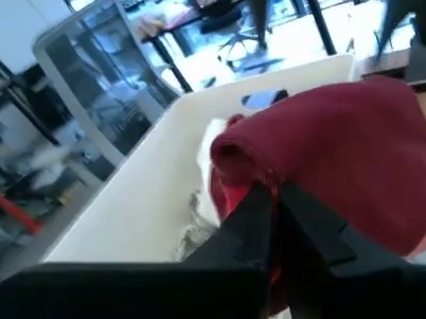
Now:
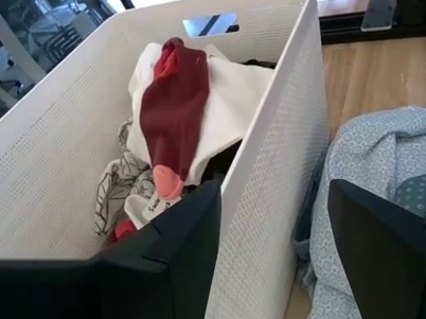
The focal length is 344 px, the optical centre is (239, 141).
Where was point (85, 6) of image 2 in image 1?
[145, 84]
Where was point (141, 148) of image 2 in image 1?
[212, 215]
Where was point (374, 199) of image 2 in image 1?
on the gripper
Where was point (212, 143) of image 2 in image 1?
hidden
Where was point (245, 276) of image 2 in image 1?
out of view
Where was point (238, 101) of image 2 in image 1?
hidden
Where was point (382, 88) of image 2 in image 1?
out of view
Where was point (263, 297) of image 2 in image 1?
out of view
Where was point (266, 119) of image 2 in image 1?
hidden
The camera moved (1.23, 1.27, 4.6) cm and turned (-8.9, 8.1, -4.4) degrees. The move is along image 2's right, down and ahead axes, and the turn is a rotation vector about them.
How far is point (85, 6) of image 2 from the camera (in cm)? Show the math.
Match in image 1: (145, 84)
Lens distortion: small
Corrected for the turn = (145, 84) rotated by (8.9, -8.1, 4.4) degrees = (92, 13)
Disparity in x = 92 − 85 = 7 px, too small to triangulate
Depth ≈ 144.8 cm
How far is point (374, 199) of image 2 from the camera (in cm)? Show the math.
Match in image 1: it moves with the camera, so can't triangulate
Depth ≈ 8.8 cm
